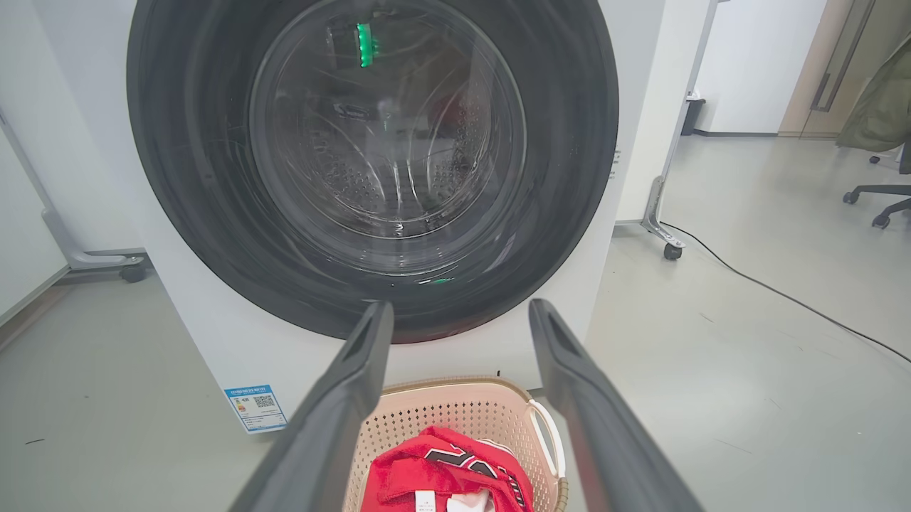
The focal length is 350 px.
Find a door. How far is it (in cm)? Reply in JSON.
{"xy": [569, 178], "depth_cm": 39.2}
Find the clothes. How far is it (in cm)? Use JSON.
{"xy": [427, 469], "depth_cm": 43.5}
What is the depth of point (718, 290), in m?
0.954
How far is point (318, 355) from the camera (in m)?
0.497
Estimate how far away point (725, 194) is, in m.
1.645
